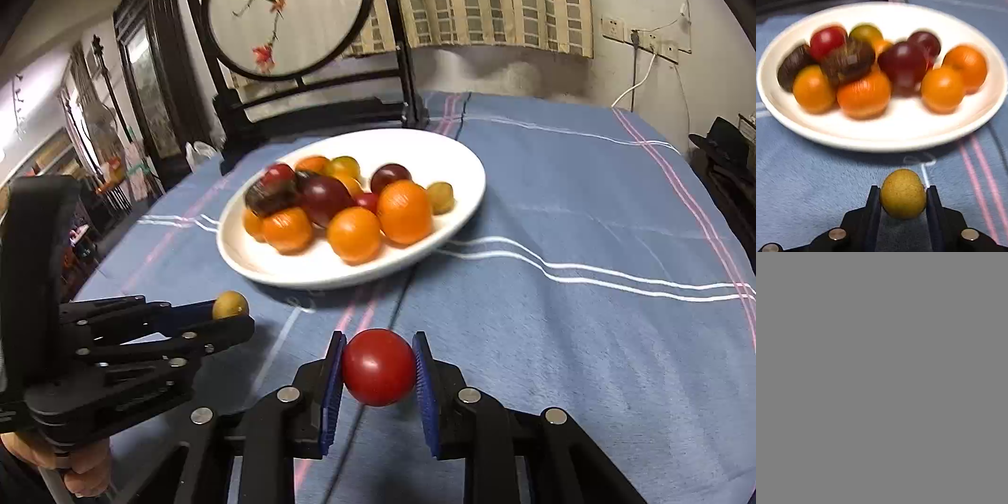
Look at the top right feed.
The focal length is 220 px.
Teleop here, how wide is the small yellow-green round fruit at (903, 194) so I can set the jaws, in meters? Approximately 0.024 m.
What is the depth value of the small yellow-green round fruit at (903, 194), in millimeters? Approximately 107 mm.
